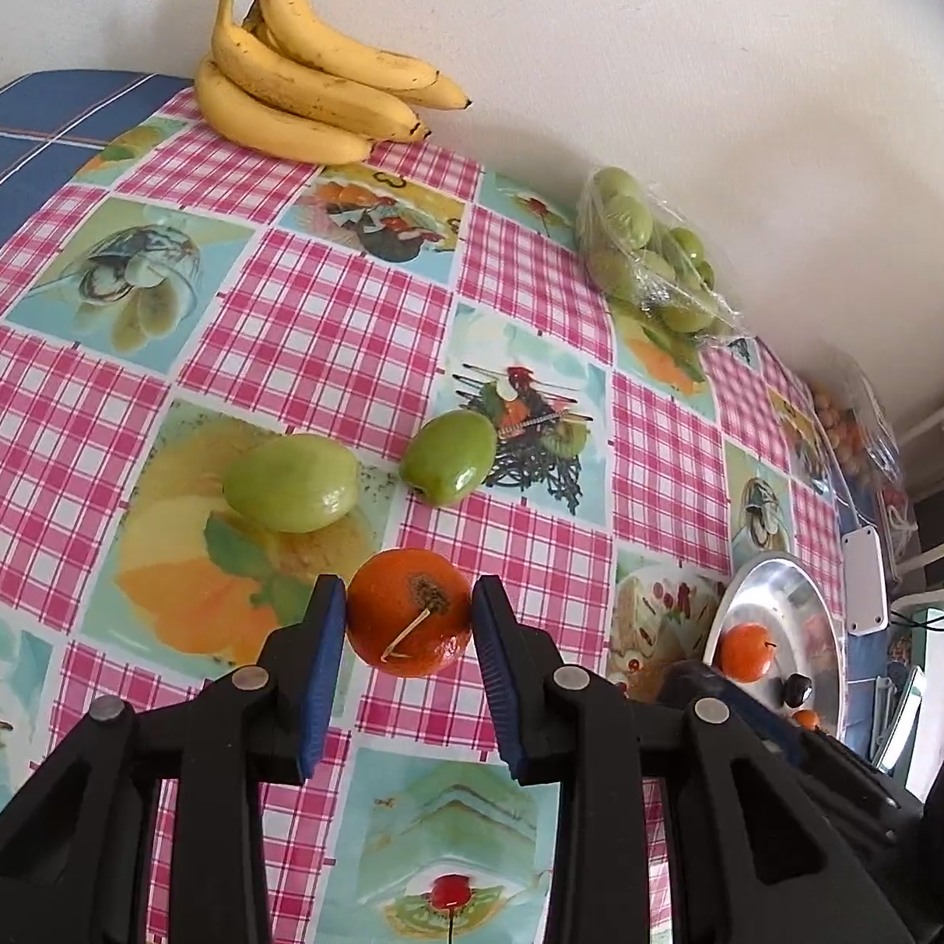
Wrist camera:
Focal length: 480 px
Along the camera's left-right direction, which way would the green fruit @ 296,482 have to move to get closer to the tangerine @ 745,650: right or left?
Right.
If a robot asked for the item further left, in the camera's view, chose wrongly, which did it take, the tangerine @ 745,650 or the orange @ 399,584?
The tangerine.
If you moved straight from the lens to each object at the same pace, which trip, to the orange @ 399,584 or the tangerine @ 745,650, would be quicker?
The orange.
